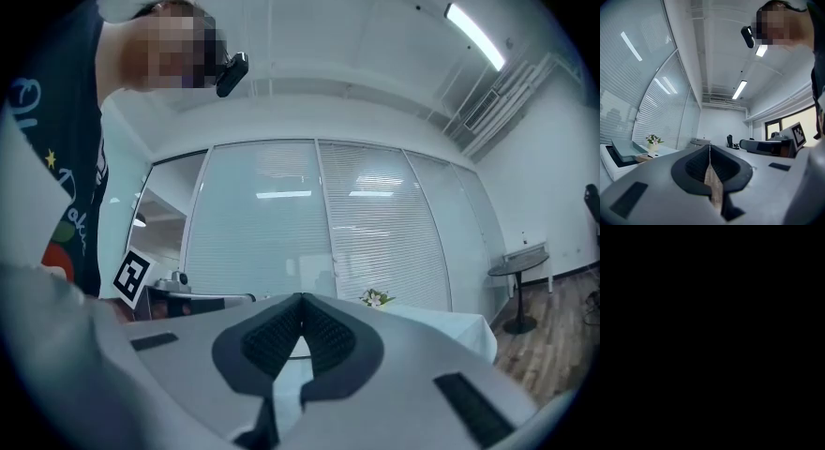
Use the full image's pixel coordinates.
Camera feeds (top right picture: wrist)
distance camera to the surface at x=668, y=131 (centimetres): 102
closer to viewer the surface at x=716, y=71 vs the surface at x=734, y=103: surface at x=716, y=71
the surface at x=758, y=107 range from camera (centimetres): 321
Euclidean distance the surface at x=678, y=59 to the surface at x=716, y=71 (centimetres): 185
line length the surface at x=668, y=131 to the surface at x=734, y=103 (centimetres): 378
the surface at x=678, y=59 camera range (centimetres): 101
the surface at x=668, y=140 depth (from camera) (centimetres): 104
